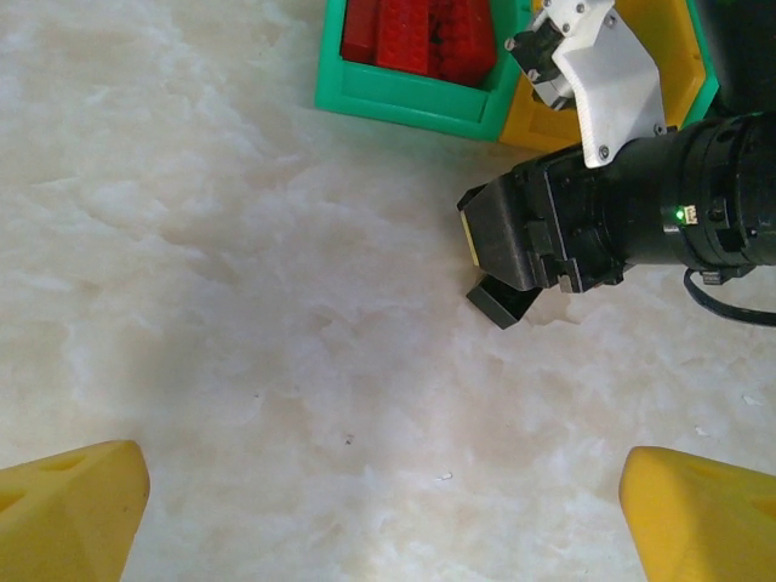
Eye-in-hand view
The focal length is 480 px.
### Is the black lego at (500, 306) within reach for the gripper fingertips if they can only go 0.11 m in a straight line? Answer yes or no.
No.

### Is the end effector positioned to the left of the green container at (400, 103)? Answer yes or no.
Yes.

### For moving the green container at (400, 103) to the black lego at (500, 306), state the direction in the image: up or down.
Down.

